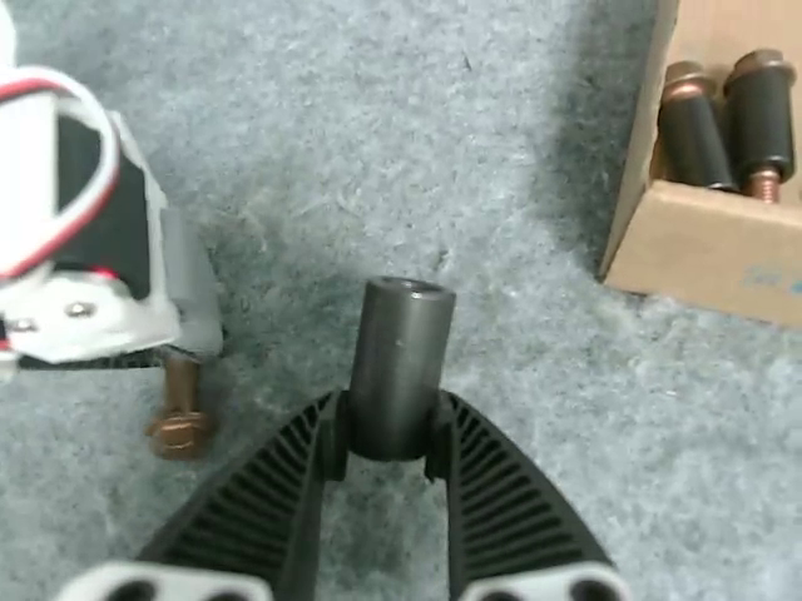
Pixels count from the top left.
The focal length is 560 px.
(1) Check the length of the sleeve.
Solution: approximately 0.041 m
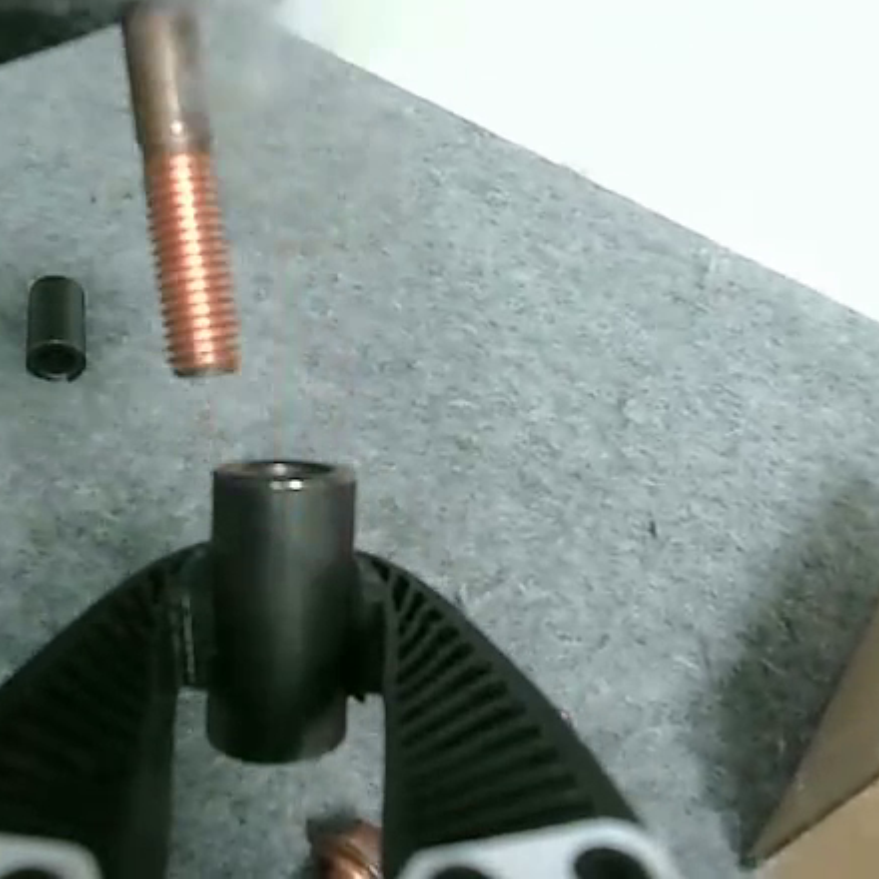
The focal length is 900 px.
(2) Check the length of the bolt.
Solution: approximately 0.046 m
